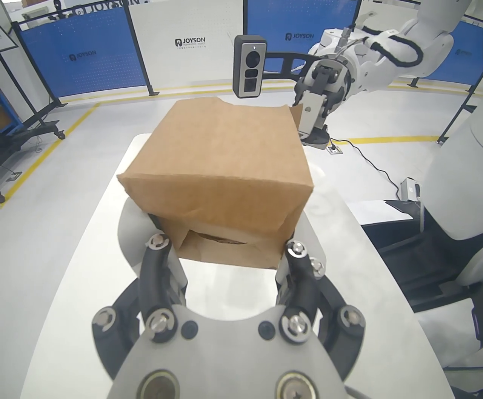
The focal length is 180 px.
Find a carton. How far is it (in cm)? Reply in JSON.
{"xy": [219, 151], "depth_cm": 8.2}
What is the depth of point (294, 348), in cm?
5.4
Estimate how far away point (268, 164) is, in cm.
7.7
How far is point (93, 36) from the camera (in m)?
2.162
